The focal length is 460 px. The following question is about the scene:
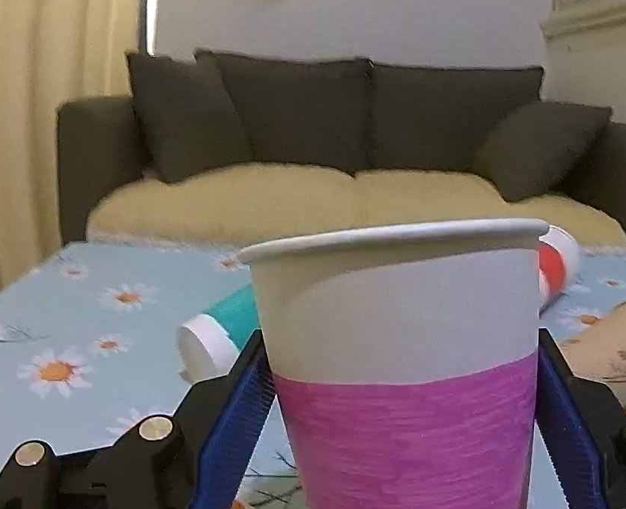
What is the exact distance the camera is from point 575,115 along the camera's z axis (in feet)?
3.06

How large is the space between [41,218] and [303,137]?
2.514 feet

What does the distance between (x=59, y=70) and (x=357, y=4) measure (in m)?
0.95

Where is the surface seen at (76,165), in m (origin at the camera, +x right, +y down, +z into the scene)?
(-0.494, -0.168, 0.858)

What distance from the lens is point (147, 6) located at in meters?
1.51

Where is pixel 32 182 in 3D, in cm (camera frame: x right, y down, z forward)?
(-72.2, -16.1, 101.5)

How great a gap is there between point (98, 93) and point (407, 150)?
3.296 feet

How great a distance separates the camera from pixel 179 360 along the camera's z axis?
0.33 m

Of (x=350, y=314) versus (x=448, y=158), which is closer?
(x=350, y=314)

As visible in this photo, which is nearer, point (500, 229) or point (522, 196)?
point (500, 229)

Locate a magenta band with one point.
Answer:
(406, 411)

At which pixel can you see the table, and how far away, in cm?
(25, 381), 27.8 cm

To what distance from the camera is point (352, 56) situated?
1428 millimetres

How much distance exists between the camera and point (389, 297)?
77 millimetres

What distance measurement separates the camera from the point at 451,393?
0.253 ft

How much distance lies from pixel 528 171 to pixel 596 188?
17.7cm

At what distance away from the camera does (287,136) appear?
1.29 metres

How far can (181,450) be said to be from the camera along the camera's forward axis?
0.261 ft

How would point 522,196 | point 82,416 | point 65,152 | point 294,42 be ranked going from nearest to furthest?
point 82,416 < point 65,152 < point 522,196 < point 294,42
